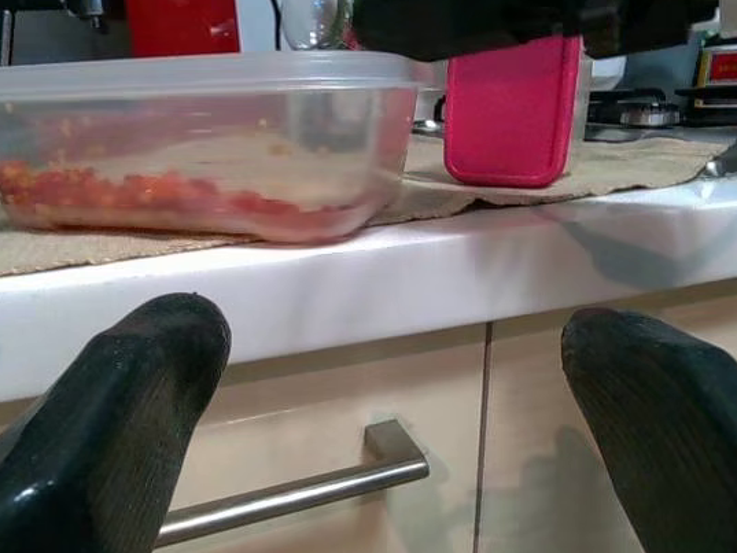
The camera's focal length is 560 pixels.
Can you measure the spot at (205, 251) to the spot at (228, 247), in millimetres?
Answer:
Just about 8 millimetres.
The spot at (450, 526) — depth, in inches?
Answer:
Maybe 11.1 inches.
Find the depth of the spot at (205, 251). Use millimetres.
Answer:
The camera is 185 millimetres from the spot at (205, 251).
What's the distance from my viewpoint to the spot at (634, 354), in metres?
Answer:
0.081 metres, roughly.
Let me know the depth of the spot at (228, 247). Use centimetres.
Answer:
Estimated at 19.0 centimetres.
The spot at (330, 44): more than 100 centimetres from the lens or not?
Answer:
No
